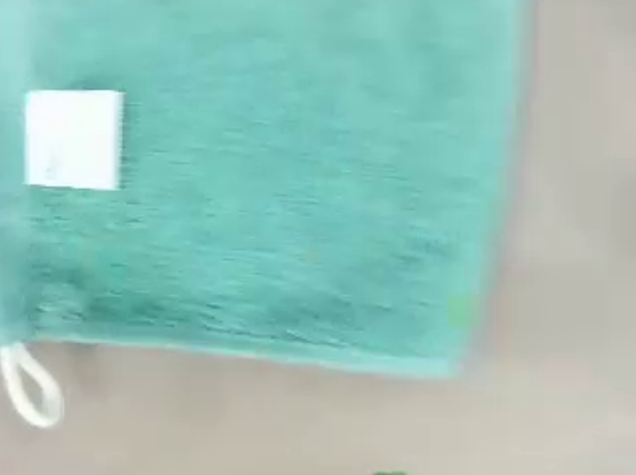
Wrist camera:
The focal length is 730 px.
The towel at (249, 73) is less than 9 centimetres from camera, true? no
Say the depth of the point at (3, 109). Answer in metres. 0.222
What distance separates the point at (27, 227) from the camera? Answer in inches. 9.0
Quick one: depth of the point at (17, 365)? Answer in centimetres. 24.5
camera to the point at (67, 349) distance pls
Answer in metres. 0.246
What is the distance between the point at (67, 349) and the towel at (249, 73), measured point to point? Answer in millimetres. 116
